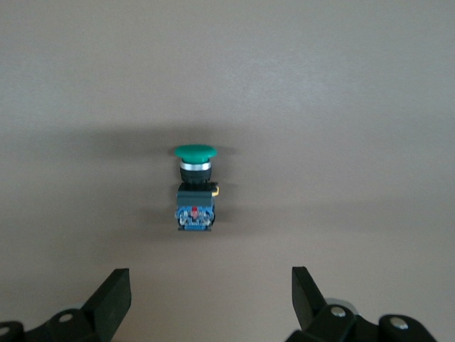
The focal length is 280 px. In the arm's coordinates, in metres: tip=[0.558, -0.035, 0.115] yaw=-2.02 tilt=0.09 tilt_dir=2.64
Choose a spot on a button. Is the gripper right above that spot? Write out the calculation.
Button: at (193, 189)
Where the gripper would land: (218, 204)
Gap right in the image ≈ -0.022 m
Gap up in the image ≈ 0.024 m
Image right, in the arm's axes = (cos(yaw), sin(yaw)) = (cos(-2.02), sin(-2.02)) = (-0.434, -0.901)
Image up, in the arm's axes = (-sin(yaw), cos(yaw)) = (0.901, -0.434)
Move = gap right × image right + gap up × image up = -0.022 × (-0.434, -0.901) + 0.024 × (0.901, -0.434) = (0.031, 0.009) m
Target = tip + move = (0.558, -0.035) + (0.031, 0.009) = (0.589, -0.026) m
Length of the move = √(0.031² + 0.009²) = 0.032 m
Lined up (within 0.02 m)? 0.032 ≥ 0.02, so no
